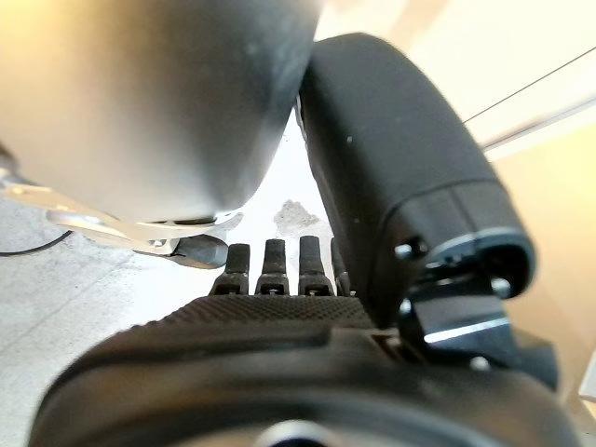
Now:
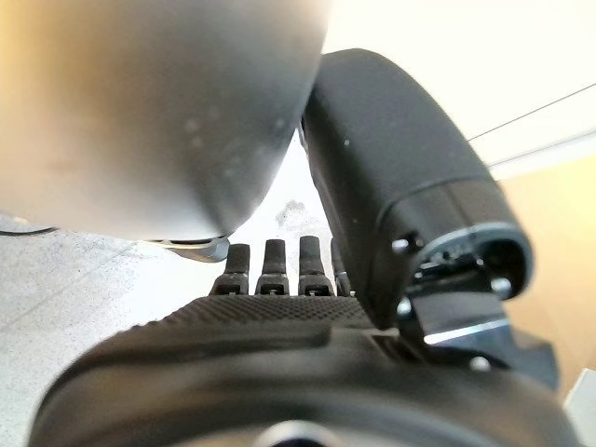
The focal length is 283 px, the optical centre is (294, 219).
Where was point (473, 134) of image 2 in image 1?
[467, 117]
